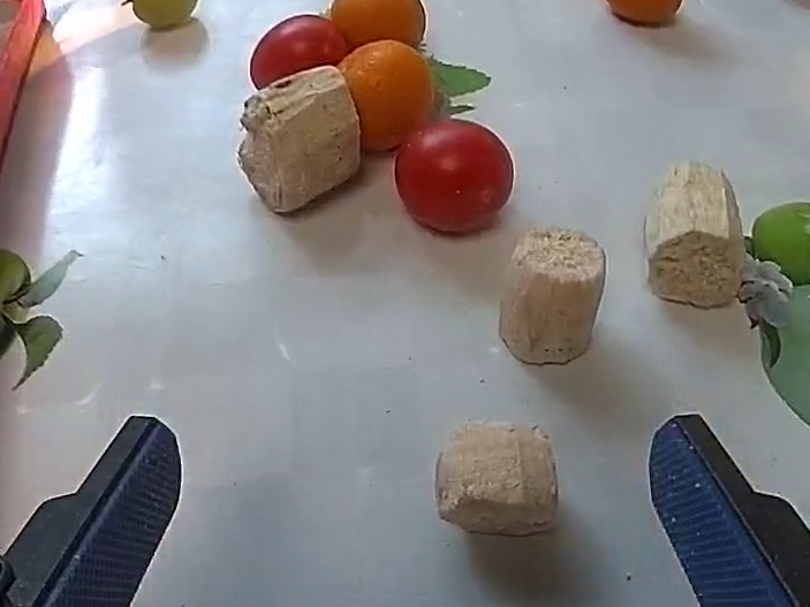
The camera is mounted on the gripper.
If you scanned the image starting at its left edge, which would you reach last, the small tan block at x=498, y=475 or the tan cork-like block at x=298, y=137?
the small tan block
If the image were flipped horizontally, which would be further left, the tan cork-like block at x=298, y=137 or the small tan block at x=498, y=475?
the small tan block
